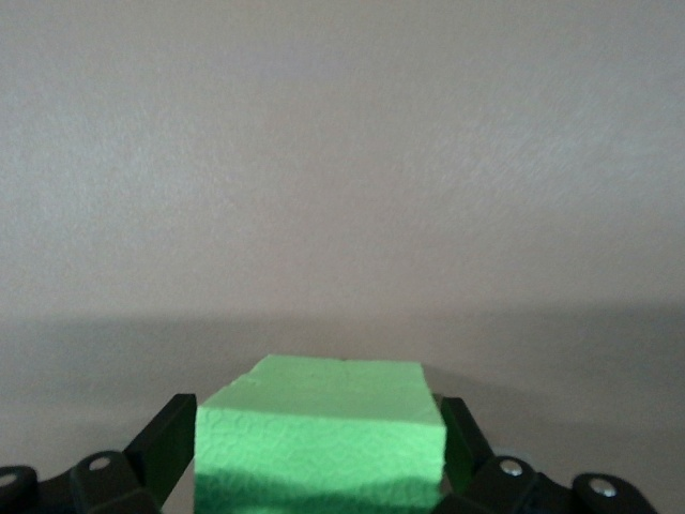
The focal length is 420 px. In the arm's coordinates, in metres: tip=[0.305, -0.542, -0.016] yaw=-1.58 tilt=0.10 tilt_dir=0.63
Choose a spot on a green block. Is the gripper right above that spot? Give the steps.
Green block: pixel (321, 413)
Where the gripper would land: (319, 418)
Offset right in the picture ~ 0.009 m
Offset up in the picture ~ 0.025 m
Picture right, in the arm's axes = (cos(yaw), sin(yaw)) = (cos(-1.58), sin(-1.58)) = (-0.009, -1.000)
Picture up, in the arm's axes = (-sin(yaw), cos(yaw)) = (1.000, -0.009)
Move = offset right * picture right + offset up * picture up = 0.009 * (-0.009, -1.000) + 0.025 * (1.000, -0.009) = (0.025, -0.009) m
New position = tip + move = (0.305, -0.542) + (0.025, -0.009) = (0.330, -0.551) m
Distance to move = sqrt(0.025**2 + (-0.009)**2) = 0.027 m
Lined up (within 0.02 m)? 0.027 >= 0.02, so no
